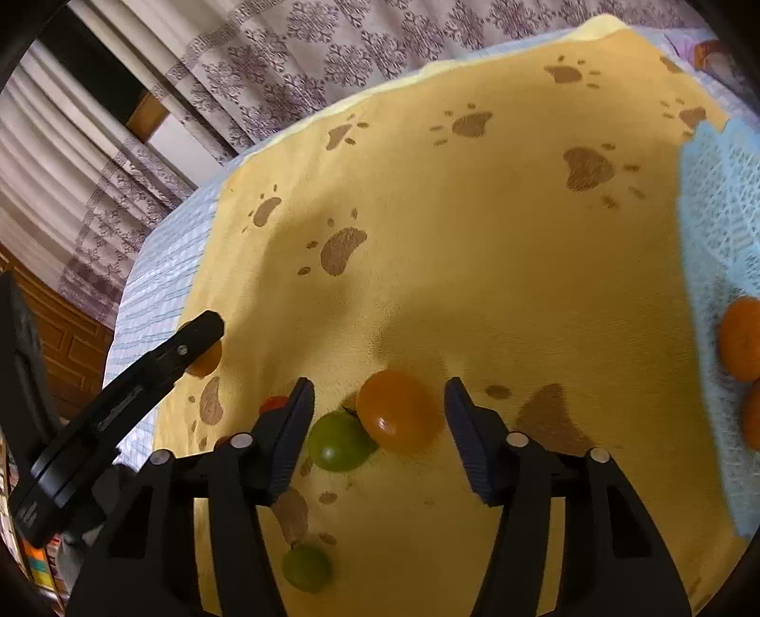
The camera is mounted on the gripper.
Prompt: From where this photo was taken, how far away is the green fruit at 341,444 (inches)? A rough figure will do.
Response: 5

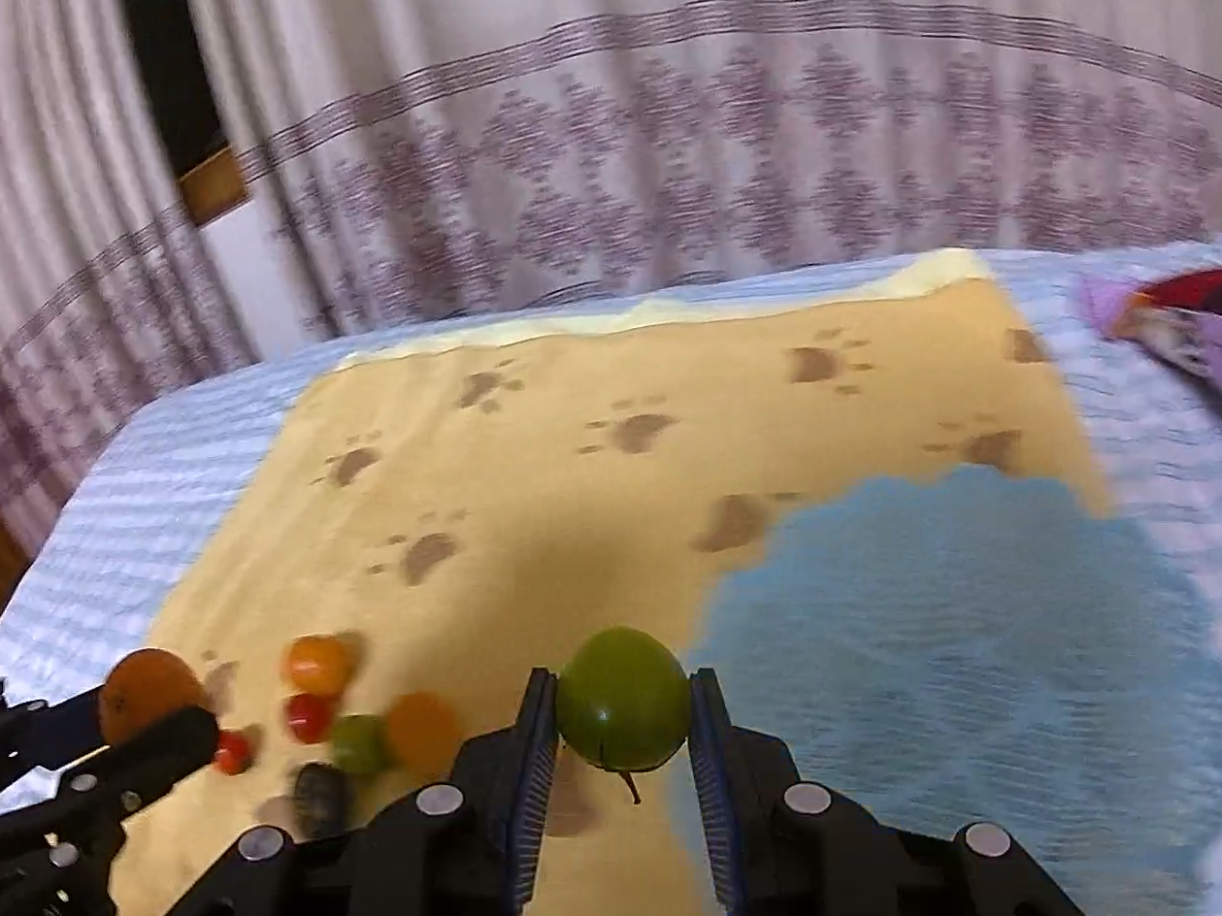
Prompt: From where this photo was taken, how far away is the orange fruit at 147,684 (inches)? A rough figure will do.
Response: 5

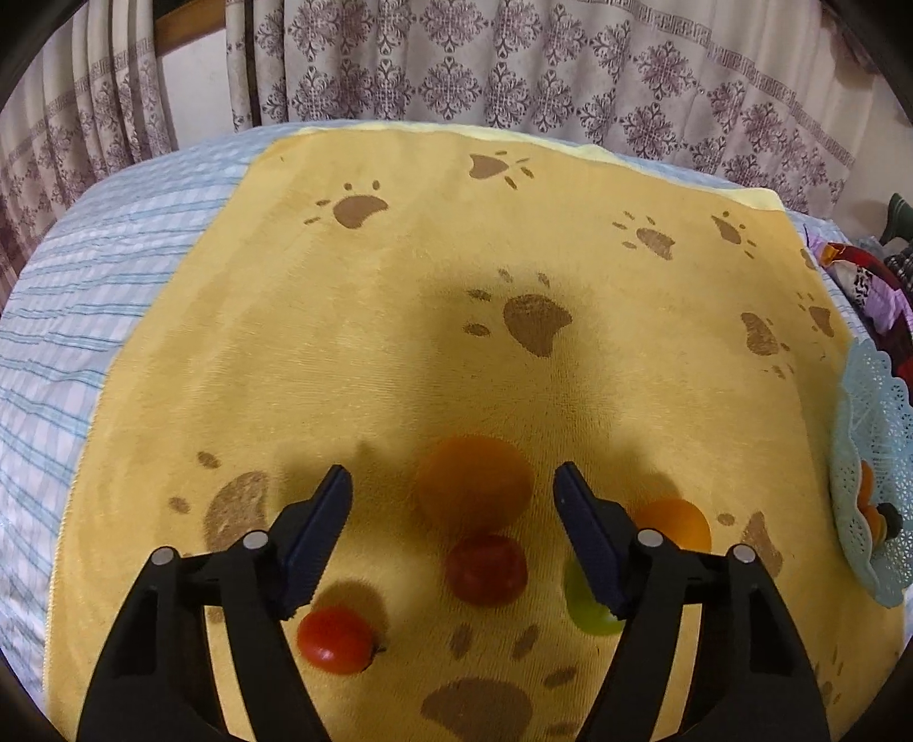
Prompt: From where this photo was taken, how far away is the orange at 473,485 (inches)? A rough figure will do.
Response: 4

